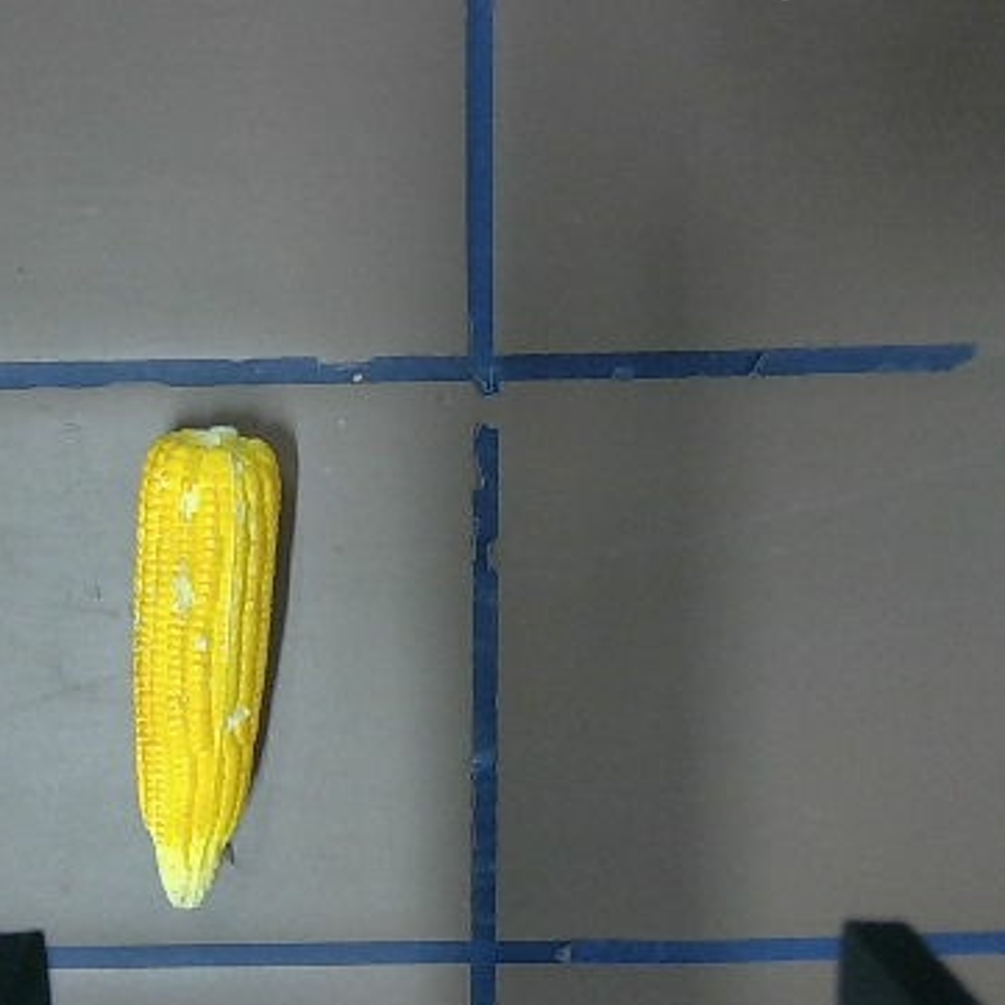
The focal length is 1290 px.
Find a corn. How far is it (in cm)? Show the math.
Position in the image: (210, 488)
Edge pixels: (180, 906), (215, 426)
Size in the image = sqrt((215 - 180)^2 + (906 - 426)^2) = 481 px
True size: about 18.8 cm
Distance from the camera = focal length * true size / size in the image = 1290 * 18.8 / 481 = 50.4 cm
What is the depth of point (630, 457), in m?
0.49
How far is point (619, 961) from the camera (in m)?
0.53
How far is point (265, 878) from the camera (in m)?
0.52
